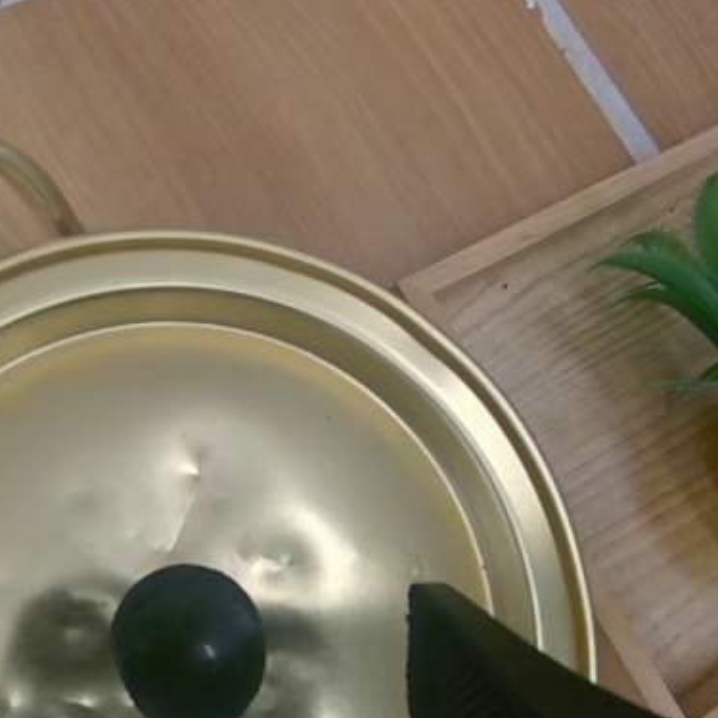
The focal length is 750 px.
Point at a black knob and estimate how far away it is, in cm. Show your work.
Pixel: (188, 644)
Endpoints: (113, 650), (265, 650)
Apparent size = 265 - 113 = 152 px
True size: about 2.5 cm
Distance from the camera = focal length * true size / apparent size = 750 * 2.5 / 152 = 12.3 cm
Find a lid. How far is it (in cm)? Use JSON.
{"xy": [224, 433], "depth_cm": 15.6}
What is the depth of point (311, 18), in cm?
26.7
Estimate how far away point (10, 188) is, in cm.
23.6
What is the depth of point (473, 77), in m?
0.27
